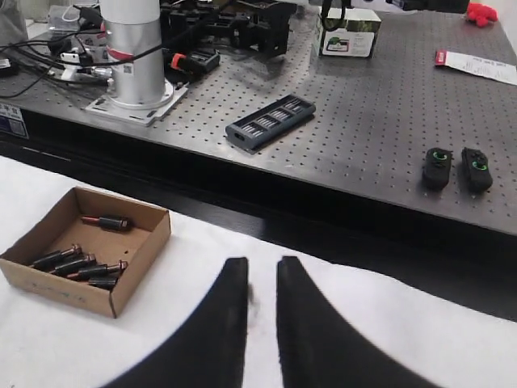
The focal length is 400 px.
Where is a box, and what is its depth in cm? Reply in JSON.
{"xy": [61, 229], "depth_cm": 56.4}
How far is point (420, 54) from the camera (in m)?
1.123
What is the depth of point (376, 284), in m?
0.553
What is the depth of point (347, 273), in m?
0.562
